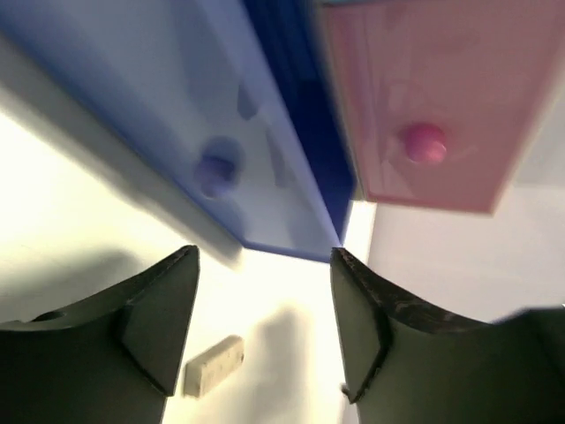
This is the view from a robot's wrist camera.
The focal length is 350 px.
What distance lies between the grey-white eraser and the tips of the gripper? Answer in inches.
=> 4.4 inches.
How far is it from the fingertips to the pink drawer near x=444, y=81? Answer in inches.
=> 4.0 inches.
